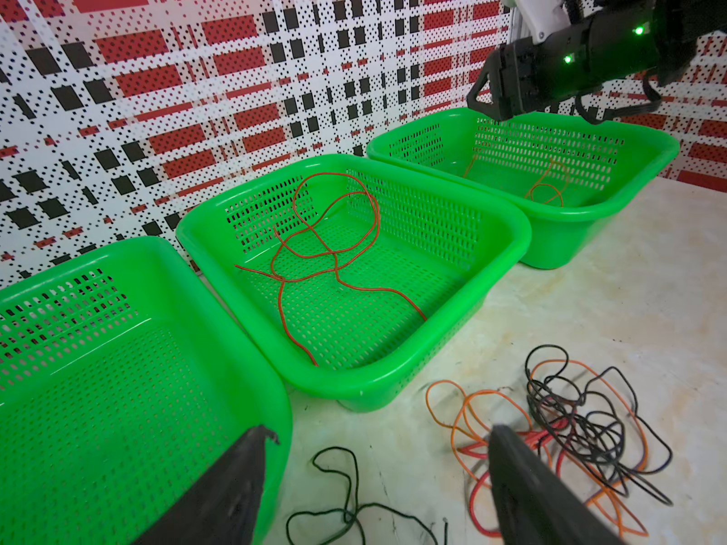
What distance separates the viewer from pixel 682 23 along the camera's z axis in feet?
0.656

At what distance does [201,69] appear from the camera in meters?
0.415

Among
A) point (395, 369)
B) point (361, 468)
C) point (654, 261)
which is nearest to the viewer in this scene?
point (395, 369)

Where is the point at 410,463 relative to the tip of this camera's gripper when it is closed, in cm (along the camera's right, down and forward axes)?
(3.4, 8.9, 14.3)

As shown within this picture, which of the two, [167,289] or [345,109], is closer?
[167,289]

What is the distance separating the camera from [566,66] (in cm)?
27.6

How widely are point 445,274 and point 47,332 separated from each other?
456 millimetres

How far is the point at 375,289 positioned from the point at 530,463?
297 millimetres

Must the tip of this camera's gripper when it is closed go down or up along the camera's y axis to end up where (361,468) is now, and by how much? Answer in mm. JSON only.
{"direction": "down", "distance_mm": 94}

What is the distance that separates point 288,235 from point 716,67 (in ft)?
2.243

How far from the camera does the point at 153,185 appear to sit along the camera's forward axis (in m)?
0.450

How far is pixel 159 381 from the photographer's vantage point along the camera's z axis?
1.098 ft

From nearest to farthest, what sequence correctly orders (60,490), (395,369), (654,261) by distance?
(395,369)
(60,490)
(654,261)

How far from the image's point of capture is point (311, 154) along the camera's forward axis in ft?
1.810

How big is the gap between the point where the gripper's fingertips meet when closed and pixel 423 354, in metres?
0.110

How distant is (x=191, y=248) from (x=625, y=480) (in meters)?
0.423

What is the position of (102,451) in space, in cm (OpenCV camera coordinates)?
(-23.2, 15.0, 28.6)

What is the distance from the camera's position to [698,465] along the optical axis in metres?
0.205

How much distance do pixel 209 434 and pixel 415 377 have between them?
7.58 inches

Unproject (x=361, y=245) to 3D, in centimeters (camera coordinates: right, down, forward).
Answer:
(-0.1, -3.8, 45.9)

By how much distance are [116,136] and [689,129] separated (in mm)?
854

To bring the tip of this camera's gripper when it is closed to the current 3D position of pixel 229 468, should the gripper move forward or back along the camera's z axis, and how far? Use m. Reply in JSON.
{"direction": "back", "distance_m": 0.018}

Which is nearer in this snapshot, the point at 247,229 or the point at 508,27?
the point at 247,229

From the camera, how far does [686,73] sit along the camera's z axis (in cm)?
45.3

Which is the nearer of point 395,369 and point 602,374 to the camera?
point 395,369

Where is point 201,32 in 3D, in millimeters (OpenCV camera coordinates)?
(-206, -286, 397)

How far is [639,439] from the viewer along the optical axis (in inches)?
8.75
